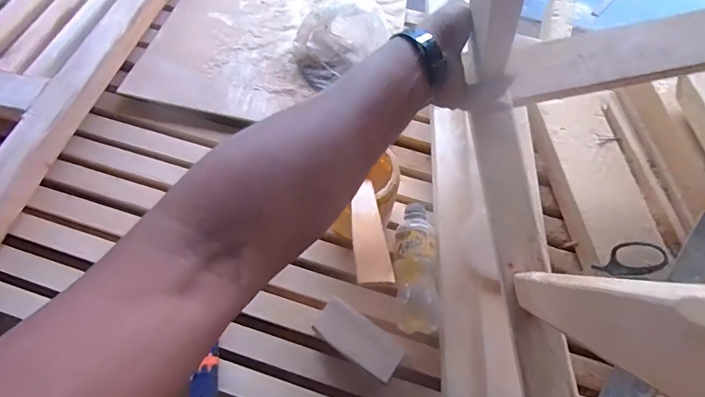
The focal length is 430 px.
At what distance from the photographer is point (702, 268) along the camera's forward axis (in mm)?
513

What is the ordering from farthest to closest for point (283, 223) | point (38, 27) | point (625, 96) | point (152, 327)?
1. point (38, 27)
2. point (625, 96)
3. point (283, 223)
4. point (152, 327)

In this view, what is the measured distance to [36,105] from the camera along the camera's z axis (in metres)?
0.621

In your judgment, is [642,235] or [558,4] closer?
[642,235]

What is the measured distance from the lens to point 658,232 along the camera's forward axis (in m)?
0.569

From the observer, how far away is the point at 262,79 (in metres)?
0.709

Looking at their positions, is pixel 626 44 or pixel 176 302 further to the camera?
pixel 626 44

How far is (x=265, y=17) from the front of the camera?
75.9 centimetres

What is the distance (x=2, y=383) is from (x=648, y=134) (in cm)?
73.5

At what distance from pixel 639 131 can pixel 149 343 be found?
0.682 meters

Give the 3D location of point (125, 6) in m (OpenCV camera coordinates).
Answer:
(-0.371, -0.314, 0.689)

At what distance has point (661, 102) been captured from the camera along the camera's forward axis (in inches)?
23.50

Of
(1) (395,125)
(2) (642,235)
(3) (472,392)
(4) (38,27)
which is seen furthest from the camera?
(4) (38,27)

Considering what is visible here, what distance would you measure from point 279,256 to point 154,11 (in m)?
0.629

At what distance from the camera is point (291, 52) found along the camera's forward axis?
72.3 centimetres

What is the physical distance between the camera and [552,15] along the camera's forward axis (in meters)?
0.969

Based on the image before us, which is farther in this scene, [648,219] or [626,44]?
[648,219]

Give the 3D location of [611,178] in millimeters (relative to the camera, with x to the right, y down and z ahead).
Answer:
(361, -28, 599)

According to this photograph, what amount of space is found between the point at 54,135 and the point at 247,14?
14.49 inches

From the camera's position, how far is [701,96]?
1.776ft

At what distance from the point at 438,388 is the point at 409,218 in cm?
21.7

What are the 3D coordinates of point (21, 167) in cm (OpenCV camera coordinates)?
(-45.5, -4.2, 58.8)

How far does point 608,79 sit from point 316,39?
43.0 centimetres
